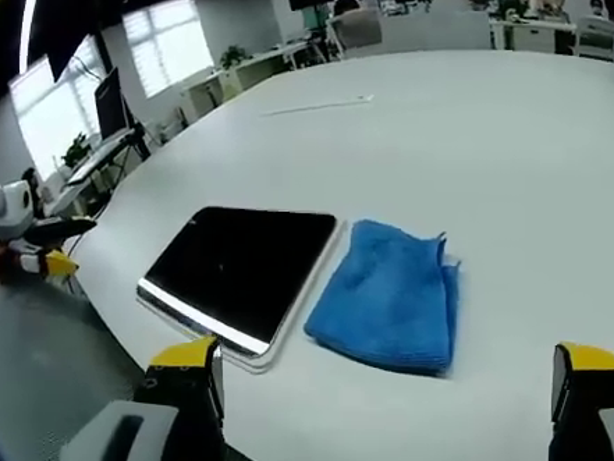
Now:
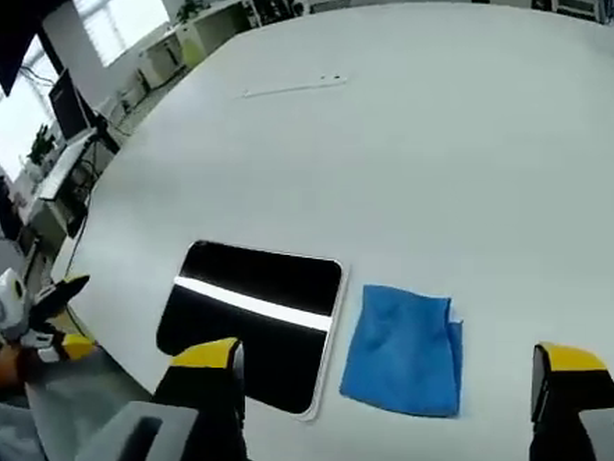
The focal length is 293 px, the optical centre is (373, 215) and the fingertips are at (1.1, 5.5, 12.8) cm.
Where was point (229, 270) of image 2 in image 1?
[227, 228]
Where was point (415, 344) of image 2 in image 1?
[402, 280]
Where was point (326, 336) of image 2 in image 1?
[305, 280]
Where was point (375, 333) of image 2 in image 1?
[358, 269]
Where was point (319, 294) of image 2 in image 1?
[309, 243]
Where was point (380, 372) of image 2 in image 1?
[357, 309]
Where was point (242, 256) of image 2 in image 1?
[244, 216]
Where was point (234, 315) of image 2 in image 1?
[220, 262]
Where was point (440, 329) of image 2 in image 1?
[433, 267]
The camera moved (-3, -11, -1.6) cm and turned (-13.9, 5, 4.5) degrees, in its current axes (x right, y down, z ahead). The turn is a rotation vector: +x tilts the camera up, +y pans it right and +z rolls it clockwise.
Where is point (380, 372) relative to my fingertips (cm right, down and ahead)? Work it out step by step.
In image 1: (357, 309)
Lens distortion: too large to triangulate
Depth ~ 21.3 cm
Right of the camera ~ 0.6 cm
Down from the camera ~ 12.7 cm
From the fingertips = (right, down, depth) - fingertips = (0.6, 12.7, 21.3) - (1.1, 5.5, 12.8) = (-0.5, 7.2, 8.5) cm
If I closed now, would that point be between the fingertips? no
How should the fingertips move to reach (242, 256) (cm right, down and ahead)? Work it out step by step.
In image 1: (244, 216)
Lens distortion: small
With the camera's turn undone = (244, 216) rotated by (13.9, -5, -4.5) degrees = (206, 154)
Parallax in y = 154 - 256 = -102 px
Pixels from centre = 154 - 215 = -61 px
Depth = (focal length * move down - pixels from centre * move ahead) / parallax = (293 * (-11) - (-61) * (-1.6)) / (-102) = (-3223 - 97.6) / (-102) = -3320.6 / (-102) = 32.6 cm
Right of the camera ~ -15.7 cm
Down from the camera ~ 5.0 cm
From the fingertips = (right, down, depth) - fingertips = (-15.7, 5.0, 32.6) - (1.1, 5.5, 12.8) = (-16.8, -0.5, 19.8) cm
If I closed now, would that point be between the fingertips? no
